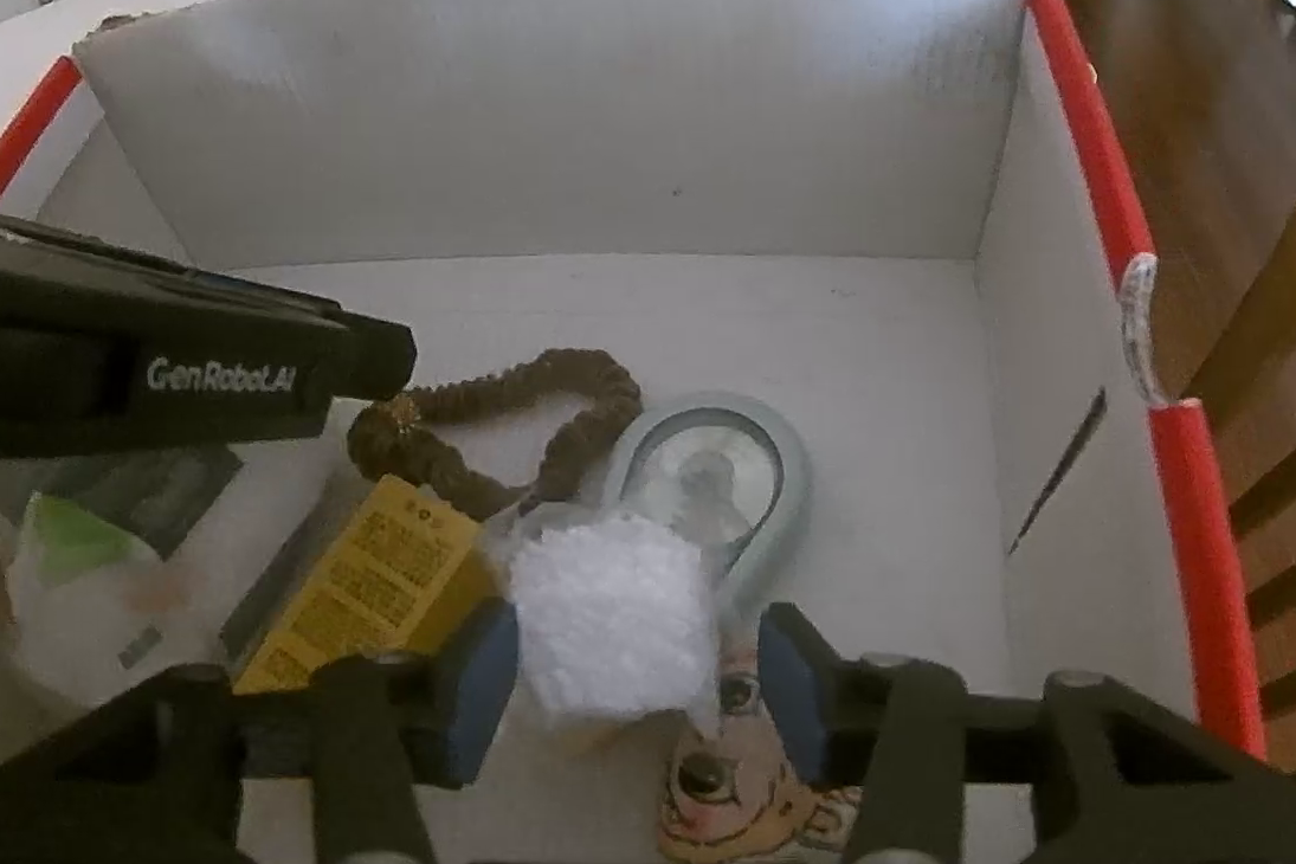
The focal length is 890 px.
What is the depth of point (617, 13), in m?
0.21
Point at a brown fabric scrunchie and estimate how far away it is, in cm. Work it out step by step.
Pixel: (387, 438)
Edge pixels: (368, 479), (641, 401)
Apparent size = √((641 - 368)² + (479 - 401)²) = 284 px
Physical size ≈ 7.6 cm
Depth = focal length · physical size / apparent size = 890 · 7.6 / 284 = 23.8 cm
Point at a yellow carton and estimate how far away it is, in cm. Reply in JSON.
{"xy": [400, 578], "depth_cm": 19.7}
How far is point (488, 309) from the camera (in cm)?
27.8
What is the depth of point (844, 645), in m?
0.21
